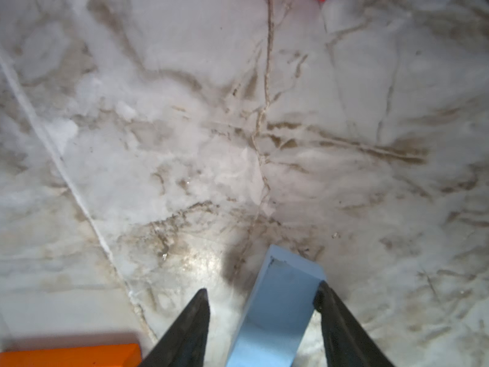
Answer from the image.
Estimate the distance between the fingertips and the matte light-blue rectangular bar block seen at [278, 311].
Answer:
7 mm, roughly.
